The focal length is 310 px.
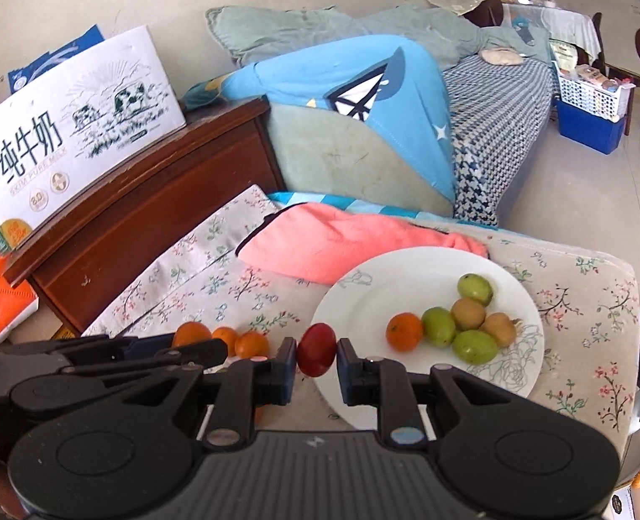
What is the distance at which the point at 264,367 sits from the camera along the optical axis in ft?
0.318

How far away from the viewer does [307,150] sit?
0.497m

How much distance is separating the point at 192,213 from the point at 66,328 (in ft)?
1.148

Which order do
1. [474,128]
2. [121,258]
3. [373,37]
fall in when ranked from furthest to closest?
1. [474,128]
2. [121,258]
3. [373,37]

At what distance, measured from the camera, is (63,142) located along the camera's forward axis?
0.312 metres

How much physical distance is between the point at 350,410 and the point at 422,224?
0.256m

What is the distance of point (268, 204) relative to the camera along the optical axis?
514mm

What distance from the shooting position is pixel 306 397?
238 mm

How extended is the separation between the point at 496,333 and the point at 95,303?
0.495 m

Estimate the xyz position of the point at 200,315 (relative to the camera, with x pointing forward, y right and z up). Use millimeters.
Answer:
(350, -142, -65)

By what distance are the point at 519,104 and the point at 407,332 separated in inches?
34.35

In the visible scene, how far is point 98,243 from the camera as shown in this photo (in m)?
0.357

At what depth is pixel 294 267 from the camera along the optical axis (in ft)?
1.170

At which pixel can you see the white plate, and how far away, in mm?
[360, 300], 296 mm

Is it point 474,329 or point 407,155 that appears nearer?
point 474,329

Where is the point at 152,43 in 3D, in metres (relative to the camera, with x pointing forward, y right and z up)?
(0.359, -0.266, 0.353)

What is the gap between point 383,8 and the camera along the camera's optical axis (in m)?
1.047

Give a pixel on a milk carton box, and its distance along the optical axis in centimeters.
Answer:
(67, 144), 31.8 centimeters

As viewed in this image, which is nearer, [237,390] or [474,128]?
[237,390]

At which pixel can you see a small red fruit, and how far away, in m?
(316,354), 0.129 m
